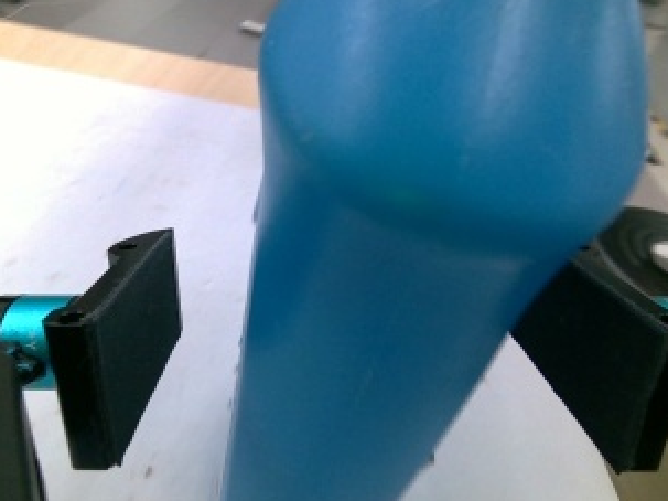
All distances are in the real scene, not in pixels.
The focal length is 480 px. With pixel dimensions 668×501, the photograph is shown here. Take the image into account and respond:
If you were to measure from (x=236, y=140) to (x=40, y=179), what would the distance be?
0.130m

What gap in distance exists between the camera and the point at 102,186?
0.886 feet

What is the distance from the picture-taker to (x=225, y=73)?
0.451 m

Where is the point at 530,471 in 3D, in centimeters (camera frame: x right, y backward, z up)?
(8.0, -20.1, -9.1)

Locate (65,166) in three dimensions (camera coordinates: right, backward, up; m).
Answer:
(-0.161, -0.275, 0.050)

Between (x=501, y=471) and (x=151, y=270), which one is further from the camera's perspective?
(x=501, y=471)

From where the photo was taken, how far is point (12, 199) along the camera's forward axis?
24.5 centimetres

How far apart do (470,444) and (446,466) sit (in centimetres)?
1.7

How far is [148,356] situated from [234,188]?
0.724ft

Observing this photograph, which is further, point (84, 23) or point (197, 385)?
point (84, 23)

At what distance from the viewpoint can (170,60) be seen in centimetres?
44.9

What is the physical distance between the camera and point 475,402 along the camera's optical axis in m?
0.221

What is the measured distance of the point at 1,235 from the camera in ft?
0.742

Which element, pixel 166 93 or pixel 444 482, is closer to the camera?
pixel 444 482

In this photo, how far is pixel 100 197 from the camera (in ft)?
0.863

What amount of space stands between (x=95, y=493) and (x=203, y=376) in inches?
2.25

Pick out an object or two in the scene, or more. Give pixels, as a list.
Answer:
- bottle (433, 226)

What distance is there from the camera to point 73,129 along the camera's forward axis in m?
0.306
